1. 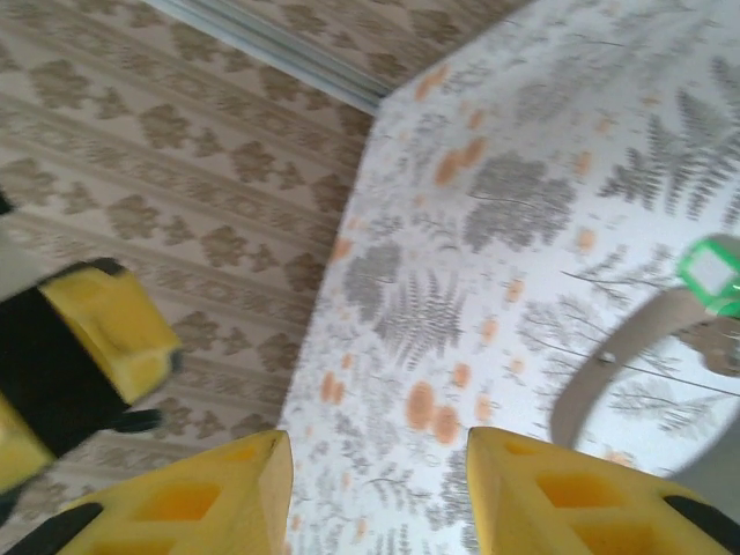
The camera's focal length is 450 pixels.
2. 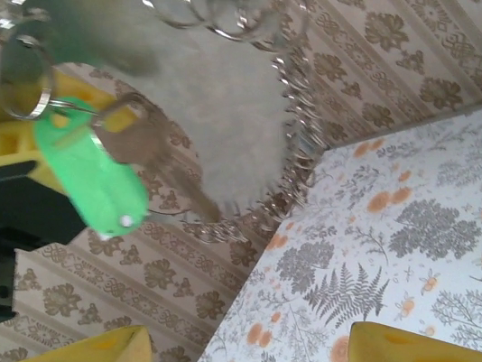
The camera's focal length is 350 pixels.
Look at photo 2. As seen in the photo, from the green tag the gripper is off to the right.
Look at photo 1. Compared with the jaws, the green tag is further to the right in the image.
